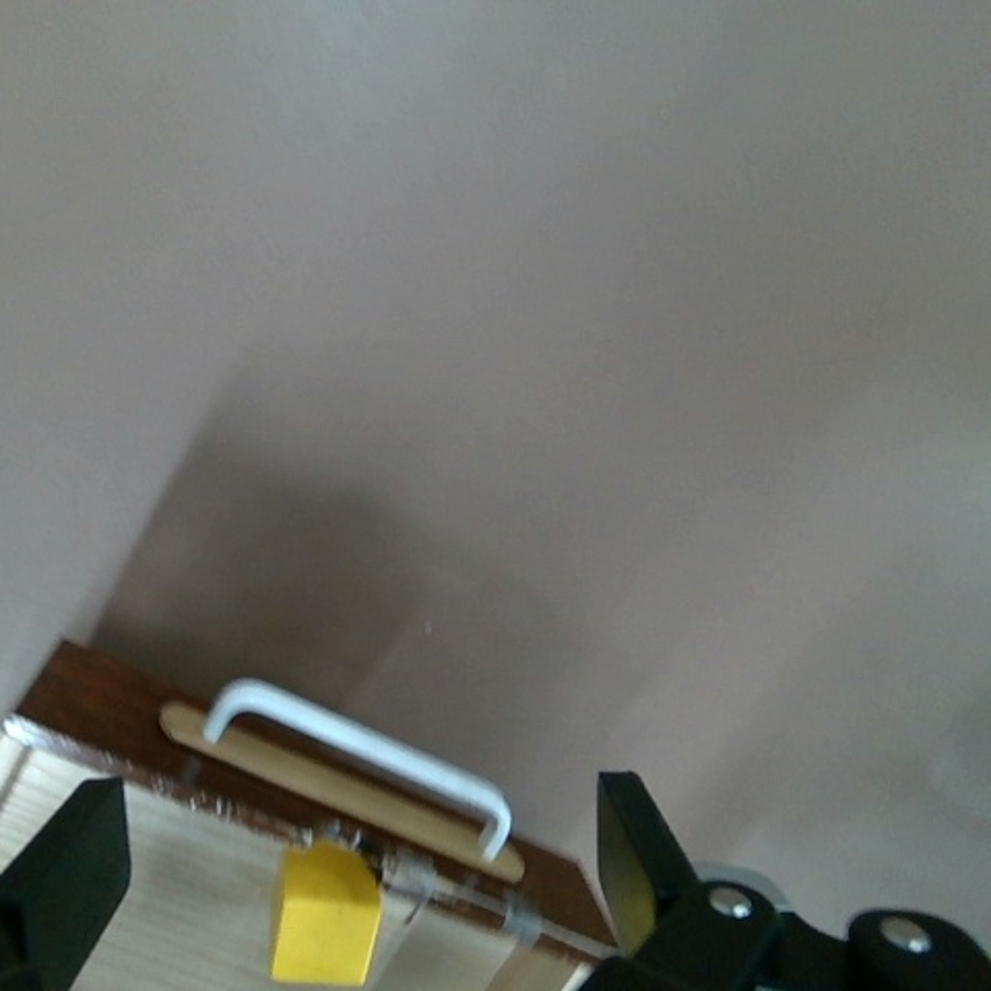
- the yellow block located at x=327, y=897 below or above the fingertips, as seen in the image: Below.
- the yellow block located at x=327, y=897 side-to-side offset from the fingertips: 1.2 inches left.
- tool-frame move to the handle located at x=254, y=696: 2.5 inches left; 2.3 inches down; 8.2 inches forward.
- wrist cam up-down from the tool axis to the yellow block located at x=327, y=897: 6.2 inches down.
